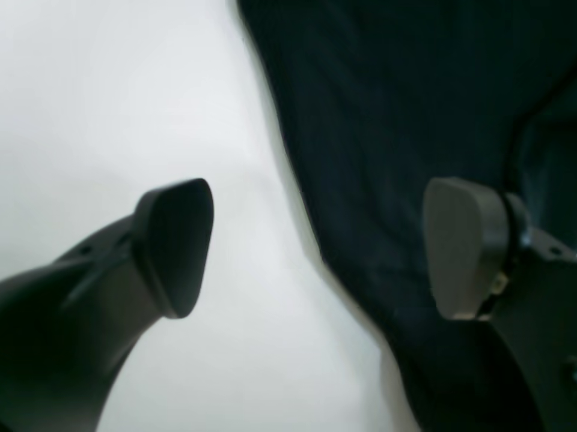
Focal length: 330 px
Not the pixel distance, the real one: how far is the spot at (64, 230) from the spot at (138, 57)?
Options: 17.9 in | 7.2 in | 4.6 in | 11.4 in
4.6 in

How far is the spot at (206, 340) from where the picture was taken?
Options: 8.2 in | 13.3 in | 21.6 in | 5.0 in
8.2 in

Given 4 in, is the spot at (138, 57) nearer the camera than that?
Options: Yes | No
No

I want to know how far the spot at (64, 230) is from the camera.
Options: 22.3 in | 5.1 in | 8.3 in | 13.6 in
8.3 in

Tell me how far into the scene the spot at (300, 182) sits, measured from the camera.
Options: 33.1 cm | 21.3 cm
21.3 cm

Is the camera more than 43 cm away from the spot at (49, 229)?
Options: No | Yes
No

